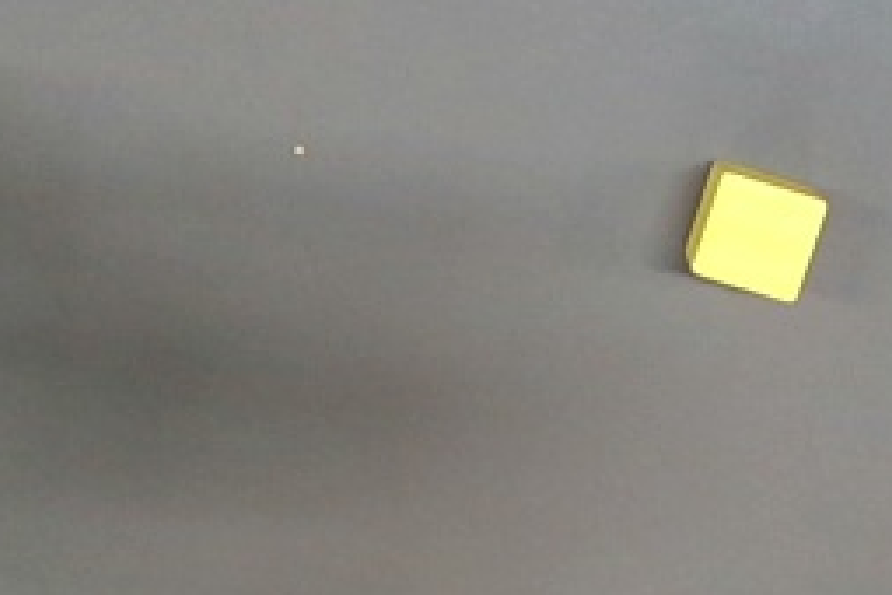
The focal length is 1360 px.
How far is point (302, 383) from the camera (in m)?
0.68
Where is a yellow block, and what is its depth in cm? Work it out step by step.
Pixel: (753, 232)
Opposite edges: (696, 213), (813, 249)
Apparent span = sqrt((813 - 696)**2 + (249 - 213)**2) = 122 px
True span ~ 5.5 cm
Distance = focal length * true span / apparent span = 1360 * 5.5 / 122 = 61.3 cm
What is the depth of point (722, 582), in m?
0.69
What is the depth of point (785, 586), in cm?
68.4
